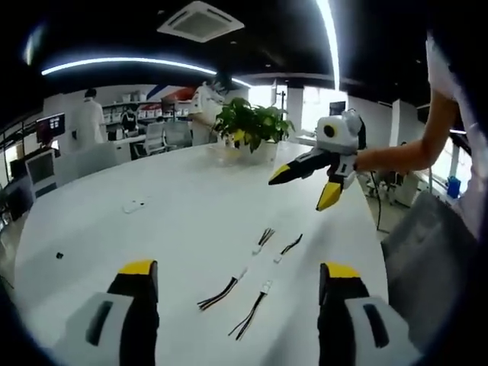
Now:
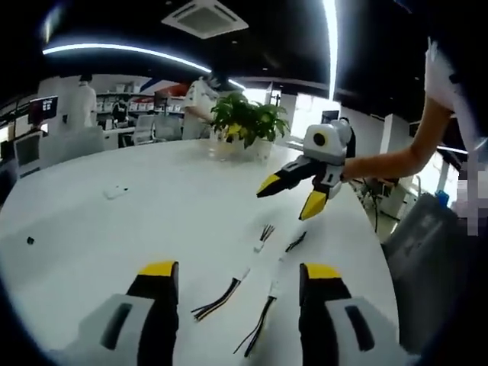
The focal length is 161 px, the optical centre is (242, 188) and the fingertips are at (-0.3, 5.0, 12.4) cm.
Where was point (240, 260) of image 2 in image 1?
[239, 261]
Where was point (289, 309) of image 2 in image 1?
[278, 304]
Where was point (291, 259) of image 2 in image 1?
[286, 261]
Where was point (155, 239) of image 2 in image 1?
[170, 247]
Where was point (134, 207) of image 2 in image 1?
[151, 220]
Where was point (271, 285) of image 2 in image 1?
[263, 283]
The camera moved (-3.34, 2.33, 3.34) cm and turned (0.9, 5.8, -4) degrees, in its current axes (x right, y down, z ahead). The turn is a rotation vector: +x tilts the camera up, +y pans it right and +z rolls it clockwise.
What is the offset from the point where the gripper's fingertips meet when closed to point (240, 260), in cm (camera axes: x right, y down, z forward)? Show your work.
Match in image 1: (239, 261)
Lens distortion: small
With the camera's turn undone = (239, 261) rotated by (-0.9, -5.8, 4) degrees = (217, 264)
Shift in x = 217 - 240 = -23 px
Pixels from centre = 217 - 242 = -25 px
Depth = (focal length · move right - pixels from centre · move ahead) / shift = (161 · (-3.34) - (-25) · 3.34) / (-23) = (-537.74 - (-83.5)) / (-23) = -454.24 / (-23) = 19.7 cm
Right of the camera ≈ -0.3 cm
Down from the camera ≈ 9.5 cm
From the fingertips = (right, down, depth) - fingertips = (-0.3, 9.5, 19.7) - (-0.3, 5.0, 12.4) = (0.0, 4.5, 7.3) cm
Would the fingertips close on that exact spot? no
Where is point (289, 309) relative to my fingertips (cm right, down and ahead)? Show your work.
Match in image 1: (278, 304)
Lens distortion: too large to triangulate
Depth ≈ 13.5 cm
Right of the camera ≈ 5.1 cm
Down from the camera ≈ 13.4 cm
From the fingertips = (right, down, depth) - fingertips = (5.1, 13.4, 13.5) - (-0.3, 5.0, 12.4) = (5.4, 8.4, 1.1) cm
Would the fingertips close on that exact spot? no
